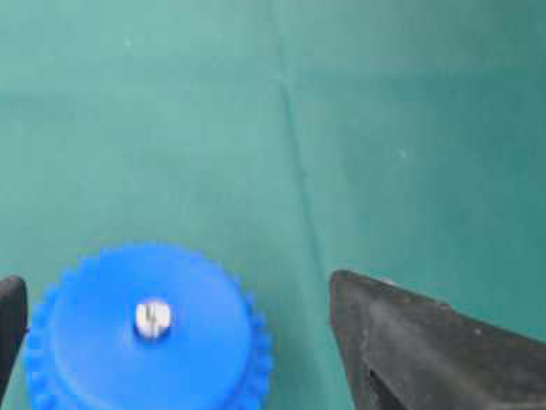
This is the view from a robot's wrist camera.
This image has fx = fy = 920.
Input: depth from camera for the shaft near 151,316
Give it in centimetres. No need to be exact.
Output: 32 cm
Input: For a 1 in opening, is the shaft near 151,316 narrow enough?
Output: yes
